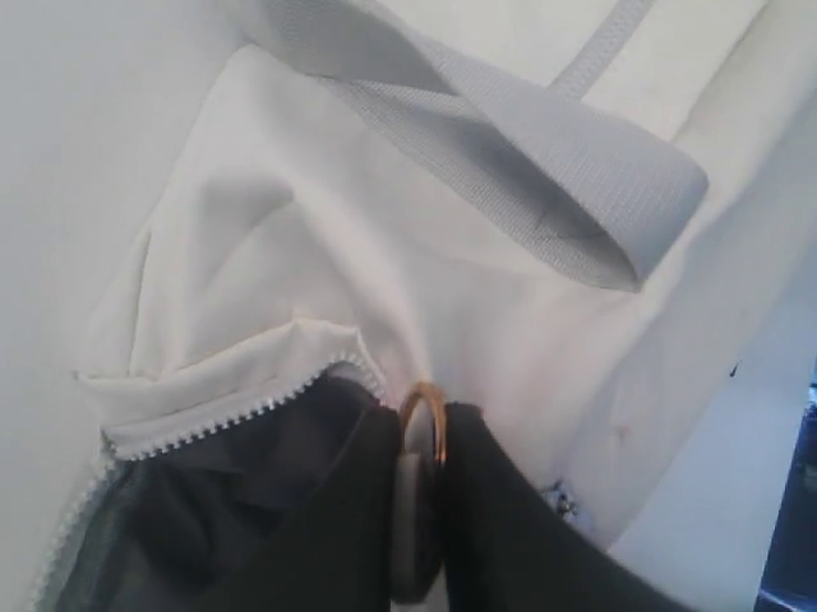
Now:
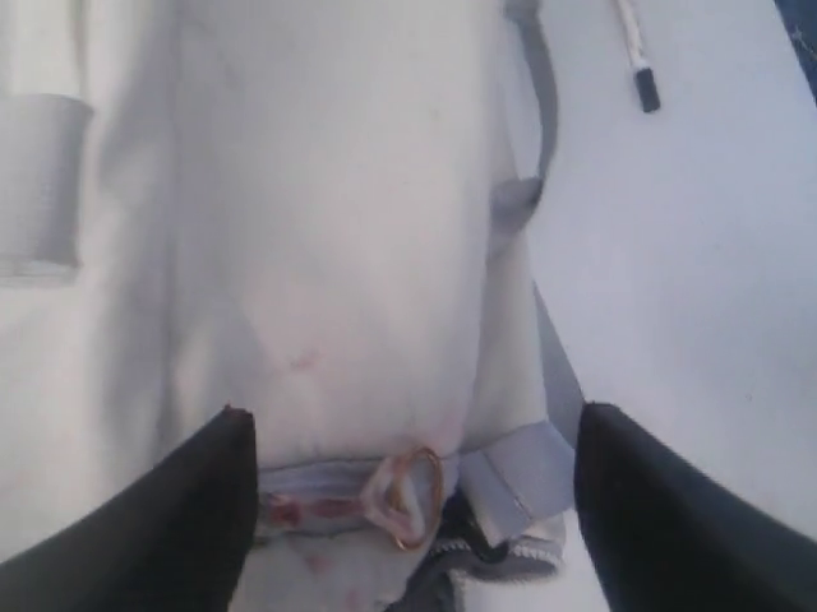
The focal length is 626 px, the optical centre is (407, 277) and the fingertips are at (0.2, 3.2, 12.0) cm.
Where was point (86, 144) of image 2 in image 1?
[692, 217]
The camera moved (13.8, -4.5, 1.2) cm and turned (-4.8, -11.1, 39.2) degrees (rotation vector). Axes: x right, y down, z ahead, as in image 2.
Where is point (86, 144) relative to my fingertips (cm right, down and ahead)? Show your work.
In image 1: (692, 217)
Lens distortion: small
Corrected for the turn = (692, 217) rotated by (4.8, 11.1, -39.2) degrees = (715, -74)
Shift in x = 715 - 86 = 629 px
Pixels from centre = 715 - 407 = 308 px
Depth = (focal length * move right - pixels from centre * move ahead) / shift = (626 * 13.8 - 308 * 1.2) / 629 = (8638.8 - 369.6) / 629 = 8269.2 / 629 = 13.1 cm
Right of the camera = (x - centre x) * depth / focal length = (86 - 407) * 13.1 / 626 = -6.7 cm
Down from the camera = (y - centre y) * depth / focal length = (144 - 277) * 13.1 / 626 = -2.8 cm
From the fingertips = (right, down, depth) - fingertips = (-6.7, -2.8, 13.1) - (0.2, 3.2, 12.0) = (-6.9, -6.0, 1.1) cm
Would closing now pinch that exact spot? no
